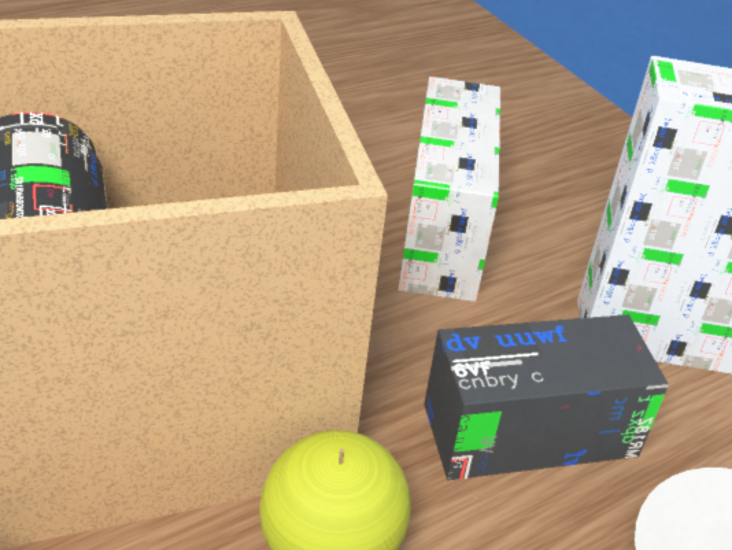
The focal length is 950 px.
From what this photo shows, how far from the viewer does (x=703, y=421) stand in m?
0.67

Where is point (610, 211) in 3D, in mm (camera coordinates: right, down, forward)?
(175, -45, 669)

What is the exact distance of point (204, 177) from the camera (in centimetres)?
65.7

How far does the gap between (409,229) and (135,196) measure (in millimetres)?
195

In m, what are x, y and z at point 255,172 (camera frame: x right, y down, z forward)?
(-0.077, -0.072, 0.666)

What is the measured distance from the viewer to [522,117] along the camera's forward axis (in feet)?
3.14

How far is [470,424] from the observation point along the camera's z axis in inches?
22.68

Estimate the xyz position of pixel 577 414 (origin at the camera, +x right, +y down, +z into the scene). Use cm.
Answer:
(13.2, 8.7, 59.1)

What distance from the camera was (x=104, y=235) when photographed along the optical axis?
0.43m

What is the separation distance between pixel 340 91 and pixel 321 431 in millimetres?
483

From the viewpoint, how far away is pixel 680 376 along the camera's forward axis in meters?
0.70

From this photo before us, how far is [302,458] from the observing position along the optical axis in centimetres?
52.4

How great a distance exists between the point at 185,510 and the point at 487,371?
197mm

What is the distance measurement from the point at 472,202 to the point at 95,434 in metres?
0.30

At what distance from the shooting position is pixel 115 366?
0.49m

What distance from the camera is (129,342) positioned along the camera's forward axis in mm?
478
